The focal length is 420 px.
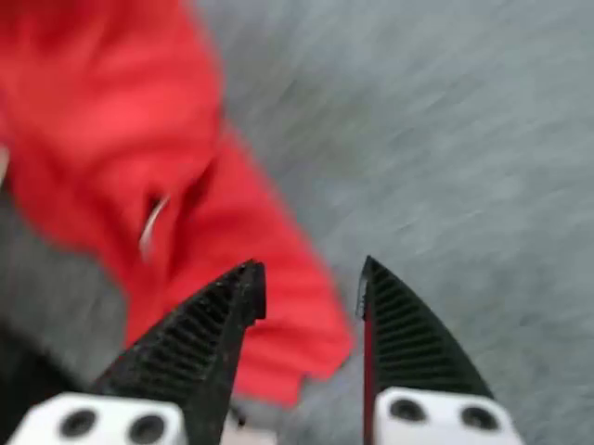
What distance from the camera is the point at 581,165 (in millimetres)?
274

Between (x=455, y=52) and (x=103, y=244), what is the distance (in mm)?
250

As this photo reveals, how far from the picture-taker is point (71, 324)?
25.4 centimetres

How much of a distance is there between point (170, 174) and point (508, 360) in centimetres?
24.1

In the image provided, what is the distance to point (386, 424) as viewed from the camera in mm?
72

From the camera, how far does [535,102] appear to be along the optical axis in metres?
0.274

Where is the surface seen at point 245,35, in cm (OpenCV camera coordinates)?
(-3.1, -11.9, 27.9)

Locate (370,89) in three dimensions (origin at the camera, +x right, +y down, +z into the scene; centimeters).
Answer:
(5.1, -8.3, 27.5)

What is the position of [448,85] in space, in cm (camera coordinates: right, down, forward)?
(10.1, -8.5, 27.4)

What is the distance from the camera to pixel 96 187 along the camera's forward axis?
242 millimetres

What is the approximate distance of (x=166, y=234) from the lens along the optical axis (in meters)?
0.244

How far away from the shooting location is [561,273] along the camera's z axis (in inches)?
10.74

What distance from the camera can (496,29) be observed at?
0.275m

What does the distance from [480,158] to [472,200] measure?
0.090 ft

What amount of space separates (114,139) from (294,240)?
4.73 inches

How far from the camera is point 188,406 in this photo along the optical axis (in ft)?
0.258

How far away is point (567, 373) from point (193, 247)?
253 mm

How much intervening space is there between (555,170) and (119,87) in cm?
27.6
